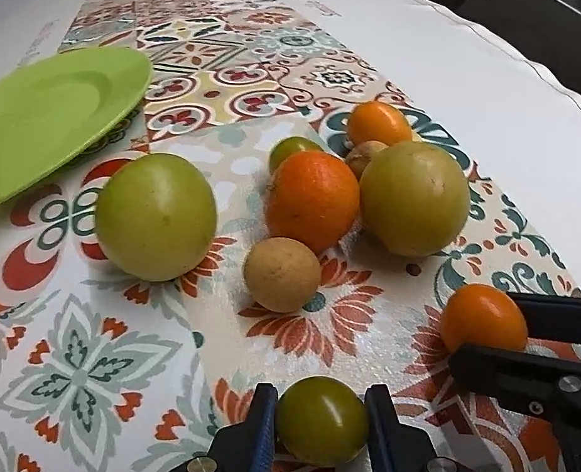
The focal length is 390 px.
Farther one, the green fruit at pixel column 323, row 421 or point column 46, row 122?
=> Point column 46, row 122.
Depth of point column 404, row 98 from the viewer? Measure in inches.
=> 11.0 in.
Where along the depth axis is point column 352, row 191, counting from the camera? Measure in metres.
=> 0.151 m.
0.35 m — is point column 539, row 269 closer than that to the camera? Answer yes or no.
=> Yes.
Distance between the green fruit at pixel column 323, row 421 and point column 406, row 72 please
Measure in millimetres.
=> 309 mm.
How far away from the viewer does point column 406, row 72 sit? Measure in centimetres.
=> 31.4 cm.
